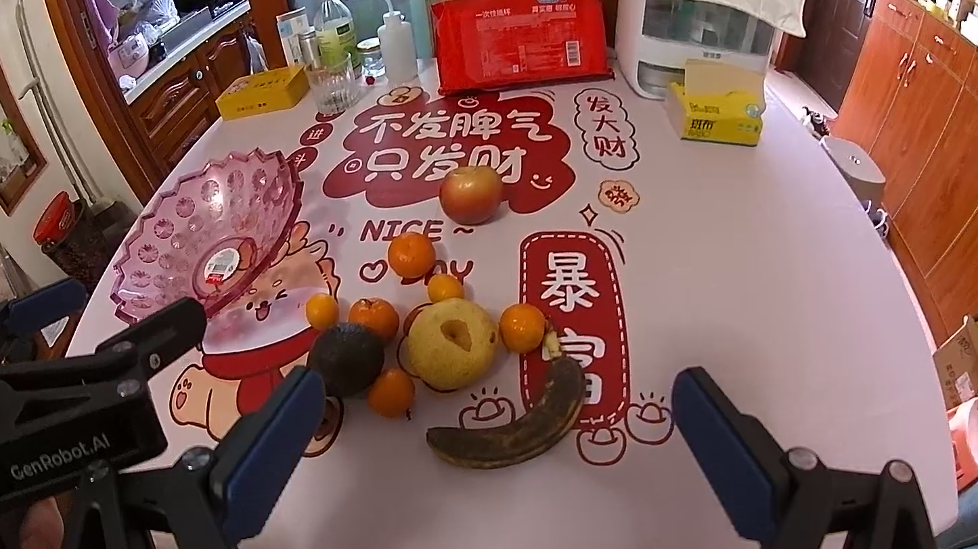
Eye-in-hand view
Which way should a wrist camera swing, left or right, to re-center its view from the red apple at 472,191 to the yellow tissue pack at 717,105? right
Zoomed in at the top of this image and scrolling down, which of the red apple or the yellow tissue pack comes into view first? the yellow tissue pack
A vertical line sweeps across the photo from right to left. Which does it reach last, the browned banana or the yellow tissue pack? the browned banana
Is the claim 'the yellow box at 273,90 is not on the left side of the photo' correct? no
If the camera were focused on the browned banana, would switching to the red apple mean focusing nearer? no
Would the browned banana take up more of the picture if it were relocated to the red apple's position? no
